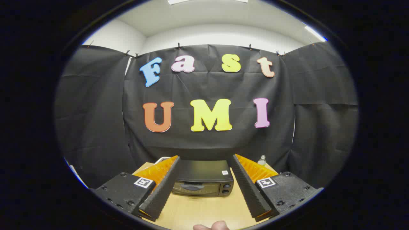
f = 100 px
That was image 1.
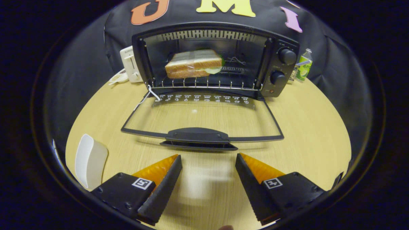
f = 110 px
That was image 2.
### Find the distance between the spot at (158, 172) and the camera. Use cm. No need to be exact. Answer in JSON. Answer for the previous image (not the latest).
{"estimate_cm": 9}

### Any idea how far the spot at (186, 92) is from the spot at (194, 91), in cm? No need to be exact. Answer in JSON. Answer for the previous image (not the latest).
{"estimate_cm": 7}

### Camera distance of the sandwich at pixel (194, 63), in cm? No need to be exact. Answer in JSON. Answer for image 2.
{"estimate_cm": 19}

